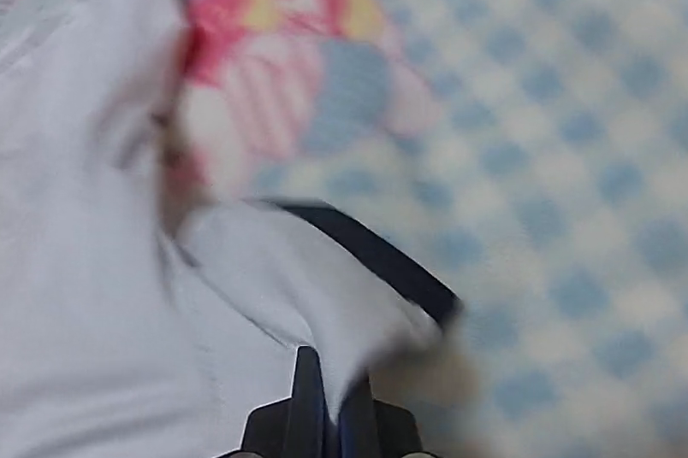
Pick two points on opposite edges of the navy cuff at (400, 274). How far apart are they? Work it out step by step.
True size ≈ 6.1 cm
Edge pixels: (303, 204), (456, 315)
Size in pixels = √((456 - 303)² + (315 - 204)²) = 189 px
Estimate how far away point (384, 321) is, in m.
0.126
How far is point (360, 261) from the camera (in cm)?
15.1
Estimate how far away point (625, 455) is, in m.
0.109
